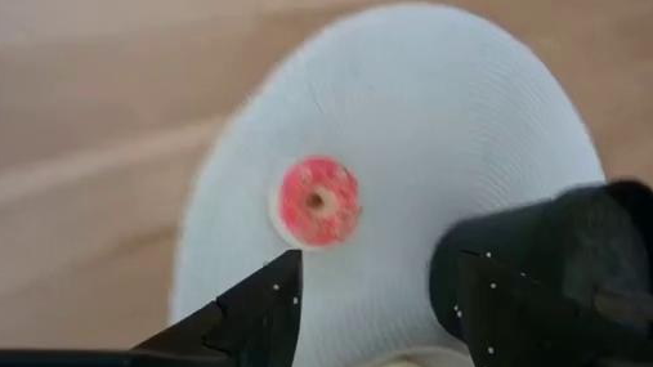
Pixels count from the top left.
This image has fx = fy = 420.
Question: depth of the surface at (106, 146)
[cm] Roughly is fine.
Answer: The depth is 18 centimeters.

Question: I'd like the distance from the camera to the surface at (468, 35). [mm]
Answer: 298 millimeters, roughly.

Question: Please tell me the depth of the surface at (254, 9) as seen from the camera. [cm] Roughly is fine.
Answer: 22 centimeters.

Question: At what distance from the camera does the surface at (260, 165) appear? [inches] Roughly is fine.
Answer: 8 inches, roughly.

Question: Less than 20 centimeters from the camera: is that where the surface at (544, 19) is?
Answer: no

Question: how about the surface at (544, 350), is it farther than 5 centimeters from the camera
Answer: yes

